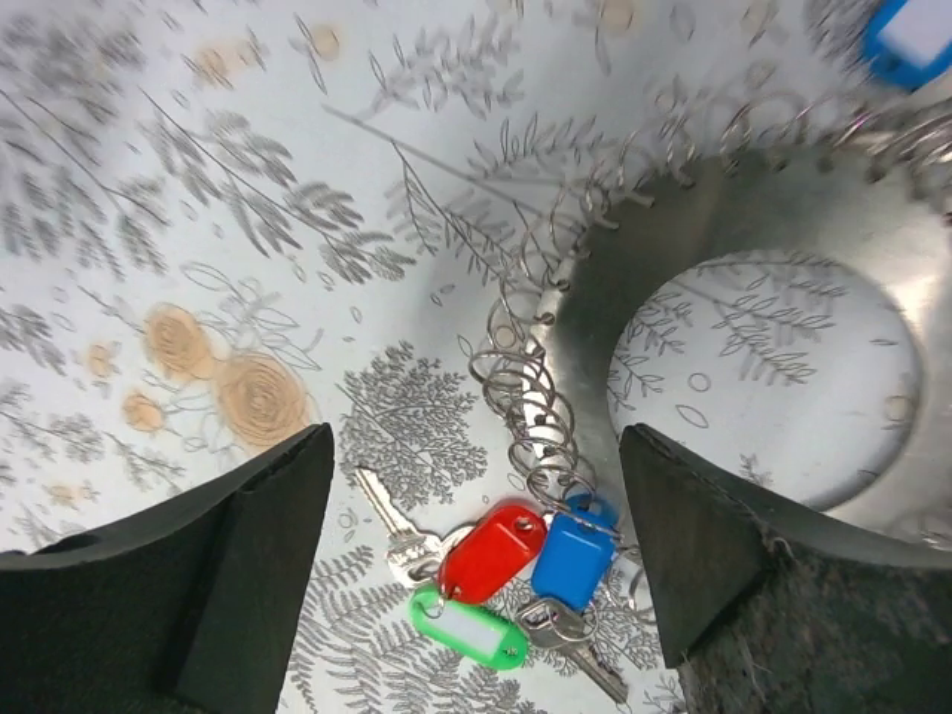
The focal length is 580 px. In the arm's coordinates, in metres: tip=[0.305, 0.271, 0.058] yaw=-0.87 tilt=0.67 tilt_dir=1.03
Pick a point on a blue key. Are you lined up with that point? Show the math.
Blue key: at (576, 554)
Going straight down, the gripper lands at: (516, 385)
Error right in the image ≈ 0.023 m
Error up in the image ≈ -0.057 m
Image right, in the arm's axes = (cos(yaw), sin(yaw)) = (cos(-0.87), sin(-0.87)) = (0.645, -0.764)
Image up, in the arm's axes = (-sin(yaw), cos(yaw)) = (0.764, 0.645)
Move = error right · image right + error up · image up = 0.023 · (0.645, -0.764) + (-0.057) · (0.764, 0.645) = (-0.029, -0.054) m
Goal = tip + move = (0.305, 0.271) + (-0.029, -0.054) = (0.276, 0.217) m
Length of the move = √((-0.029)² + (-0.054)²) = 0.061 m
Lined up (within 0.02 m)? 0.061 ≥ 0.02, so no
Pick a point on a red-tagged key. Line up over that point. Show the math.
Red-tagged key: at (507, 539)
Going straight down, the gripper lands at: (516, 385)
Error right in the image ≈ -0.002 m
Error up in the image ≈ -0.056 m
Image right, in the arm's axes = (cos(yaw), sin(yaw)) = (cos(-0.87), sin(-0.87)) = (0.645, -0.764)
Image up, in the arm's axes = (-sin(yaw), cos(yaw)) = (0.764, 0.645)
Move = error right · image right + error up · image up = -0.002 · (0.645, -0.764) + (-0.056) · (0.764, 0.645) = (-0.044, -0.035) m
Goal = tip + move = (0.305, 0.271) + (-0.044, -0.035) = (0.261, 0.236) m
Length of the move = √((-0.044)² + (-0.035)²) = 0.056 m
Lined up already (within 0.02 m)? 0.056 ≥ 0.02, so no
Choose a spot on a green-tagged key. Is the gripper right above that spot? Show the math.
Green-tagged key: at (470, 631)
Going straight down, the gripper lands at: (516, 385)
Error right in the image ≈ -0.017 m
Error up in the image ≈ -0.101 m
Image right, in the arm's axes = (cos(yaw), sin(yaw)) = (cos(-0.87), sin(-0.87)) = (0.645, -0.764)
Image up, in the arm's axes = (-sin(yaw), cos(yaw)) = (0.764, 0.645)
Move = error right · image right + error up · image up = -0.017 · (0.645, -0.764) + (-0.101) · (0.764, 0.645) = (-0.088, -0.052) m
Goal = tip + move = (0.305, 0.271) + (-0.088, -0.052) = (0.217, 0.219) m
Length of the move = √((-0.088)² + (-0.052)²) = 0.102 m
Lined up (within 0.02 m)? 0.102 ≥ 0.02, so no
